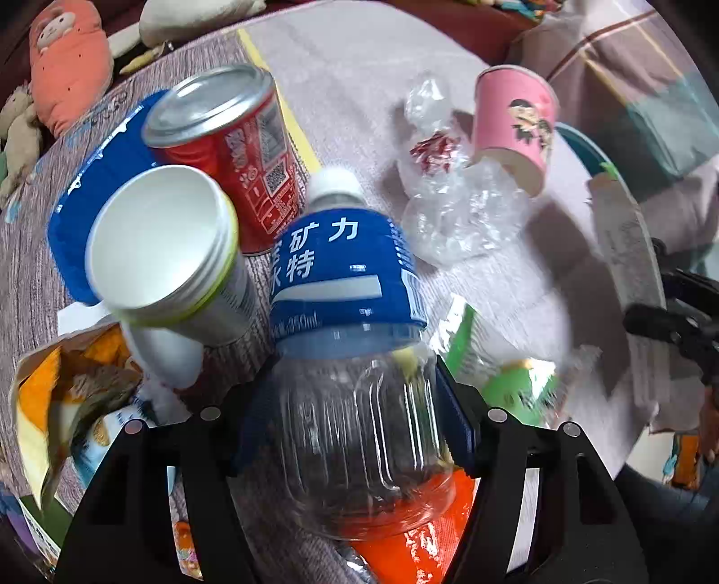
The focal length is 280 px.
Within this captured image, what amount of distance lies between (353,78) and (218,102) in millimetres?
186

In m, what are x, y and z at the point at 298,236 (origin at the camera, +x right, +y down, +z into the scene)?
(-0.019, -0.020, 0.095)

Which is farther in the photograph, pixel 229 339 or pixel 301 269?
pixel 229 339

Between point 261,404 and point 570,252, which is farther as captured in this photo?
point 570,252

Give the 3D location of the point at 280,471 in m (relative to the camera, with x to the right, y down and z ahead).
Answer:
(-0.038, 0.095, 0.120)

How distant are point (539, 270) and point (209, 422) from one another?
0.196 metres

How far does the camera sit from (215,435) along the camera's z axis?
0.066m

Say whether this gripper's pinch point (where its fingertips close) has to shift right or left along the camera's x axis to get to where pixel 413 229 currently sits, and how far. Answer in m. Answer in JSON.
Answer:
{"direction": "right", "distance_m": 0.029}

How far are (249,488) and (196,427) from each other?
8.7 centimetres

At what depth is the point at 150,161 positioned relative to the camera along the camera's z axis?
0.548 ft

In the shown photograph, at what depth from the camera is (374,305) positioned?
0.281 ft

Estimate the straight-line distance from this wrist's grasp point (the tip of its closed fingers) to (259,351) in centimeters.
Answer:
5.1

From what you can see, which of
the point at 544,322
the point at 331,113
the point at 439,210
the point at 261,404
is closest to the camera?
the point at 261,404

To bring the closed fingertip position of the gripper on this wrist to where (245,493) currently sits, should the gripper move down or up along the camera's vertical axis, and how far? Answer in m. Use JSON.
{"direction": "down", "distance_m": 0.079}

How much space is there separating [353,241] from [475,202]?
76mm

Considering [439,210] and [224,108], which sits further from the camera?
[439,210]

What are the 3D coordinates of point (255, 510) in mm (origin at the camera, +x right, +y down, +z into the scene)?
(-55, 125, 114)

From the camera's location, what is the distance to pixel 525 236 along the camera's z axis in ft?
0.524

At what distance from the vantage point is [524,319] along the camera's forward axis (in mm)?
145

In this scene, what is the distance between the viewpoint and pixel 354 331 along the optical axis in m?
0.088

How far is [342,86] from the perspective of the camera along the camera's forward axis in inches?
7.56

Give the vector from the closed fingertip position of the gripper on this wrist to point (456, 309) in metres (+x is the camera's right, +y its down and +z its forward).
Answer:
(0.058, -0.025, 0.015)

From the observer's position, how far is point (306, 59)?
0.670 ft

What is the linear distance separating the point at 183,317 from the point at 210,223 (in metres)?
0.030

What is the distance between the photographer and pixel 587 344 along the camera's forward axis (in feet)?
0.465

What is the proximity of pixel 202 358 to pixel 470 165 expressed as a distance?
18.0 cm

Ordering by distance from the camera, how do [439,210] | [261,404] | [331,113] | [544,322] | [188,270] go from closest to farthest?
[188,270], [261,404], [439,210], [544,322], [331,113]
